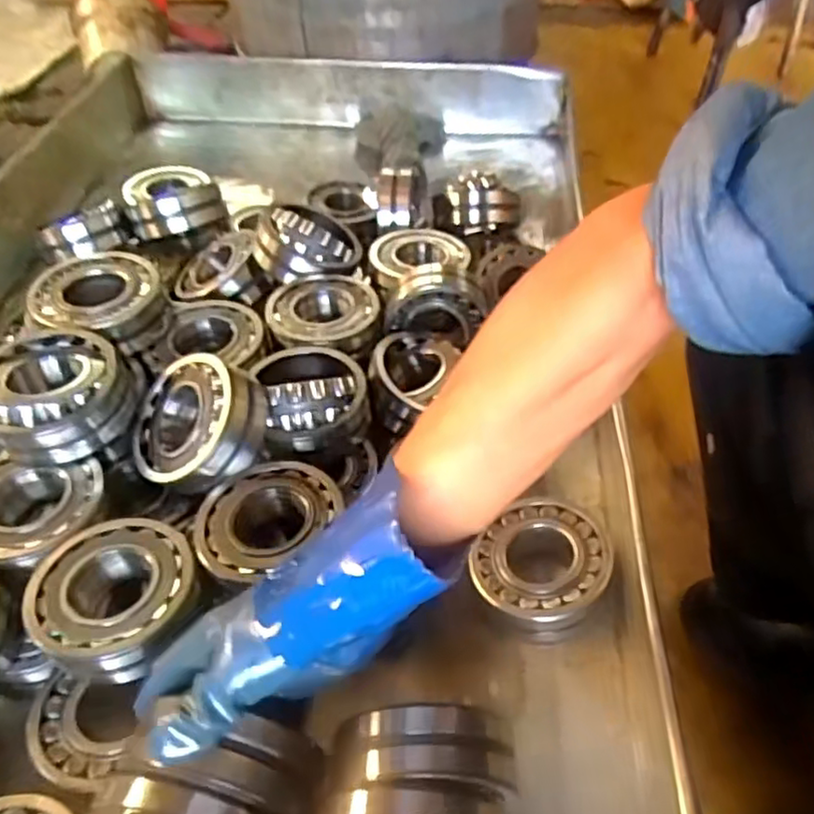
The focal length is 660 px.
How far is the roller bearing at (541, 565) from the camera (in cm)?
56.2
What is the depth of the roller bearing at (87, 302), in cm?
65.6
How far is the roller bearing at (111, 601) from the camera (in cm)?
49.5
